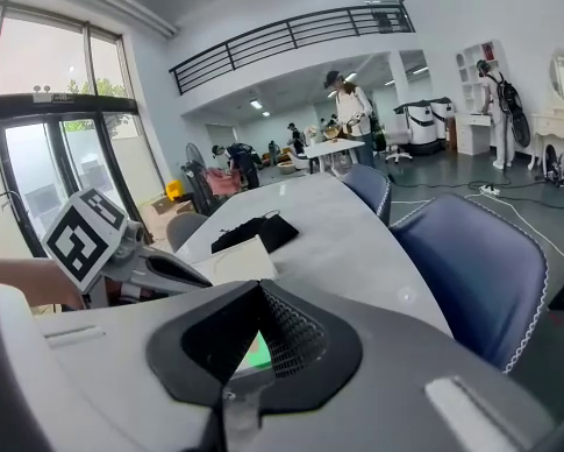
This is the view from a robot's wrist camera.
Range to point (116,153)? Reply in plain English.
Point (116,153) appears at a camera distance of 2.02 m.

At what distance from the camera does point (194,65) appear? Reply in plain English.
Seen from the camera, point (194,65) lies at a depth of 2.64 m.

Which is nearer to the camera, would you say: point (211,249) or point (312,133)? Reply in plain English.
Of point (211,249) and point (312,133), the shallower in depth is point (211,249).

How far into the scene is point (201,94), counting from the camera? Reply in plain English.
The depth at point (201,94) is 2.98 m.

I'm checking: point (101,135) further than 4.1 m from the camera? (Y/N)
N

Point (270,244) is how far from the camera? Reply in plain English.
Measured from the camera, point (270,244) is 0.48 m away.

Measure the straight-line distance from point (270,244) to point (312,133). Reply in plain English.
Point (270,244) and point (312,133) sit about 2.22 m from each other.

